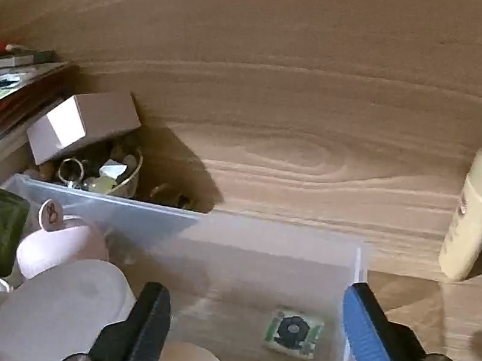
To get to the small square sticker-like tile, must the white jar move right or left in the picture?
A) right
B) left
A
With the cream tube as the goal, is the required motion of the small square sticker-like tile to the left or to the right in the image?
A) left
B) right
B
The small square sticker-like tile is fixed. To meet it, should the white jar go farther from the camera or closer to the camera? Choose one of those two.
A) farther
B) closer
A
